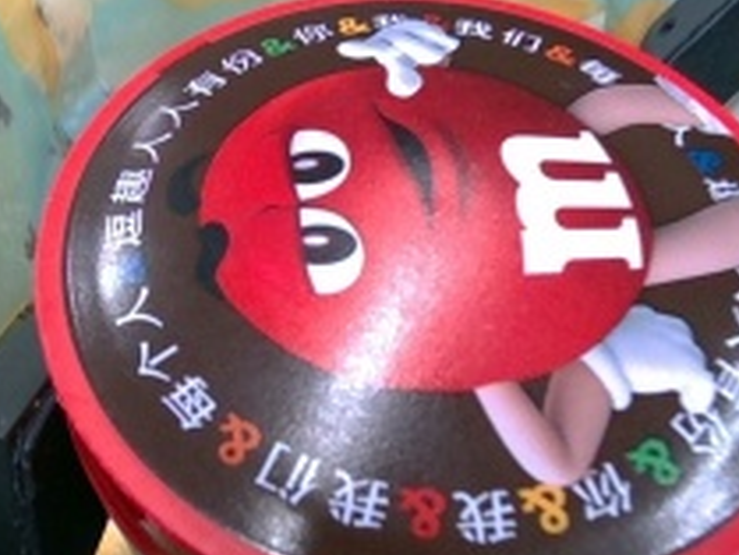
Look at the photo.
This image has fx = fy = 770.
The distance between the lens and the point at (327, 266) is 59 millimetres.
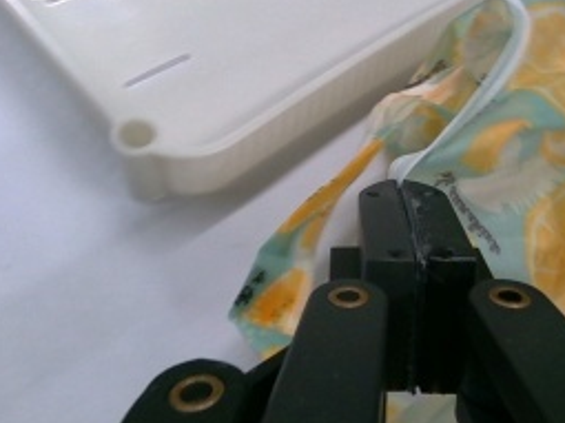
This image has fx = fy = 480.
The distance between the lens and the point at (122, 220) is 207 millimetres.
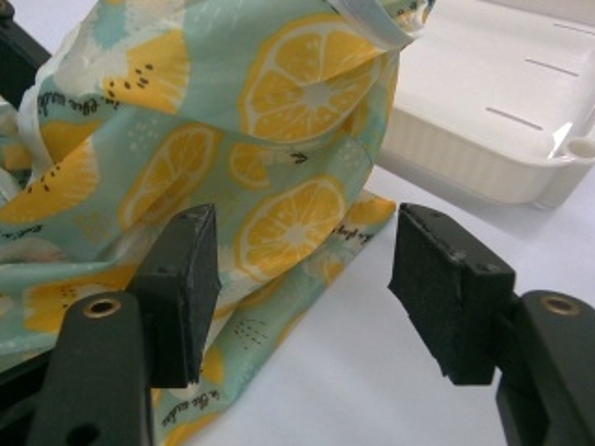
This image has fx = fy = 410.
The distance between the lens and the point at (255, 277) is 173 millimetres.
